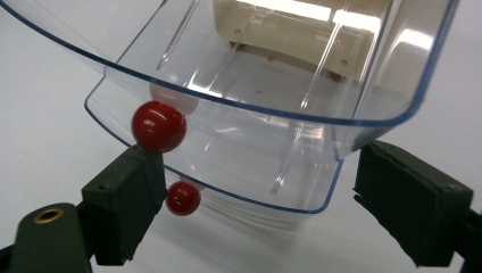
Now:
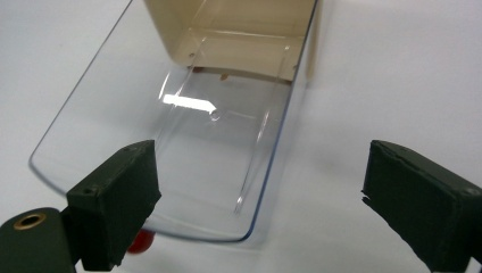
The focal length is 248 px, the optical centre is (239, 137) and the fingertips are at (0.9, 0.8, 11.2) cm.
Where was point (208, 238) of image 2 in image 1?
[244, 213]
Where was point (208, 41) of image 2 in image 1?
[256, 20]
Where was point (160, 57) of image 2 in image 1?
[206, 28]
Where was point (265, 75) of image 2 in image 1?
[312, 64]
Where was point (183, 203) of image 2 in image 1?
[220, 175]
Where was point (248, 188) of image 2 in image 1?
[286, 171]
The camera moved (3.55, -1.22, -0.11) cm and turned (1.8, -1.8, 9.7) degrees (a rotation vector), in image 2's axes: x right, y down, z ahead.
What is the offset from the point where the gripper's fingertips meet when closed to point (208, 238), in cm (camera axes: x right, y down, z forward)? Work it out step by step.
Same point in image 1: (244, 213)
Lens distortion: small
With the camera's turn undone = (244, 213) rotated by (-1.8, 1.8, -9.7) degrees = (265, 219)
Shift in x = 265 − 208 = 57 px
Pixels from centre = 265 − 239 = 26 px
Depth = (focal length × move right − pixels from centre × move ahead) / shift = (248 × 3.55 − 26 × (-0.11)) / 57 = (880.4 − (-2.86)) / 57 = 883.26 / 57 = 15.5 cm
Right of the camera = (x − centre x) × depth / focal length = (208 − 239) × 15.5 / 248 = -1.9 cm
Down from the camera = (y − centre y) × depth / focal length = (238 − 137) × 15.5 / 248 = 6.3 cm
From the fingertips = (right, down, depth) − fingertips = (-1.9, 6.3, 15.5) − (0.9, 0.8, 11.2) = (-2.8, 5.5, 4.3) cm
Is that point where the fingertips would close? no
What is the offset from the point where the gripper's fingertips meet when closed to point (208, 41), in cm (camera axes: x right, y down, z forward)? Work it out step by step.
Same point in image 1: (256, 20)
Lens distortion: small
With the camera's turn undone = (256, 20) rotated by (-1.8, 1.8, -9.7) degrees = (244, 27)
Shift in x = 244 − 208 = 36 px
Pixels from centre = 244 − 239 = 5 px
Depth = (focal length × move right − pixels from centre × move ahead) / shift = (248 × 3.55 − 5 × (-0.11)) / 36 = (880.4 − (-0.55)) / 36 = 880.95 / 36 = 24.5 cm
Right of the camera = (x − centre x) × depth / focal length = (208 − 239) × 24.5 / 248 = -3.1 cm
Down from the camera = (y − centre y) × depth / focal length = (41 − 137) × 24.5 / 248 = -9.5 cm
From the fingertips = (right, down, depth) − fingertips = (-3.1, -9.5, 24.5) − (0.9, 0.8, 11.2) = (-4.0, -10.3, 13.3) cm
Is that point where the fingertips would close? no
